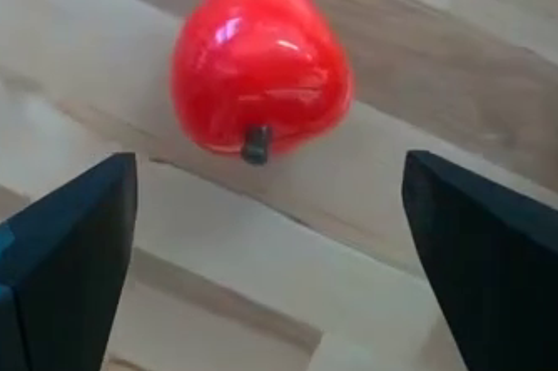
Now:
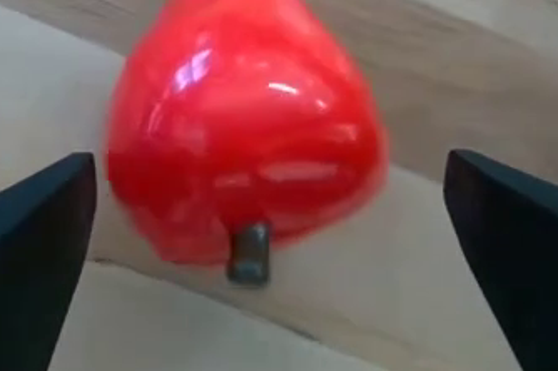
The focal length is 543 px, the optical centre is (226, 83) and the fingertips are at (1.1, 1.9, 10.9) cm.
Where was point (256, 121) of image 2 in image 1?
[266, 63]
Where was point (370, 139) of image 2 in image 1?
[337, 80]
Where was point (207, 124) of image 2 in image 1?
[236, 64]
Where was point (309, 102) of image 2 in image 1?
[302, 54]
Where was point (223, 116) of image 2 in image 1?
[245, 59]
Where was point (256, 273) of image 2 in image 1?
[260, 154]
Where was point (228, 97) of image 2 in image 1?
[249, 48]
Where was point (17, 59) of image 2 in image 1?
[109, 18]
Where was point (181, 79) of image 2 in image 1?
[219, 36]
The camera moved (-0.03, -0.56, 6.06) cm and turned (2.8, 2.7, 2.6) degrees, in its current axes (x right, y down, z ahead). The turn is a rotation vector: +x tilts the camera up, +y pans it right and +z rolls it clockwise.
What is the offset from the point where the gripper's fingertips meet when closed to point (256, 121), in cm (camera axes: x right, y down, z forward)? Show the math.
Match in image 1: (266, 63)
Lens distortion: small
Corrected for the turn = (266, 63) rotated by (-2.8, -2.7, -2.6) degrees = (240, 88)
Shift in y = 88 − 121 = -33 px
Pixels from centre = 88 − 83 = 5 px
Depth = (focal length × move down − pixels from centre × move ahead) ÷ shift = (543 × (-0.56) − 5 × 6.06) ÷ (-33) = (-304.08 − 30.3) ÷ (-33) = -334.38 ÷ (-33) = 10.1 cm
Right of the camera = (x − centre x) × depth ÷ focal length = (256 − 226) × 10.1 ÷ 543 = 0.6 cm
Down from the camera = (y − centre y) × depth ÷ focal length = (121 − 83) × 10.1 ÷ 543 = 0.7 cm
Offset = (right, down, depth) − fingertips = (0.6, 0.7, 10.1) − (1.1, 1.9, 10.9) = (-0.5, -1.2, -0.8) cm
Is that point where the fingertips would close? maybe
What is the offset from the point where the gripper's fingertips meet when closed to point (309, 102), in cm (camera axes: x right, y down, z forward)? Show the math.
Match in image 1: (302, 54)
Lens distortion: small
Corrected for the turn = (302, 54) rotated by (-2.8, -2.7, -2.6) degrees = (275, 78)
Shift in x = 275 − 309 = -34 px
Pixels from centre = 275 − 226 = 49 px
Depth = (focal length × move right − pixels from centre × move ahead) ÷ shift = (543 × (-0.03) − 49 × 6.06) ÷ (-34) = (-16.29 − 296.94) ÷ (-34) = -313.23 ÷ (-34) = 9.2 cm
Right of the camera = (x − centre x) × depth ÷ focal length = (309 − 226) × 9.2 ÷ 543 = 1.4 cm
Down from the camera = (y − centre y) × depth ÷ focal length = (102 − 83) × 9.2 ÷ 543 = 0.3 cm
Offset = (right, down, depth) − fingertips = (1.4, 0.3, 9.2) − (1.1, 1.9, 10.9) = (0.3, -1.6, -1.7) cm
Is that point where the fingertips would close? no
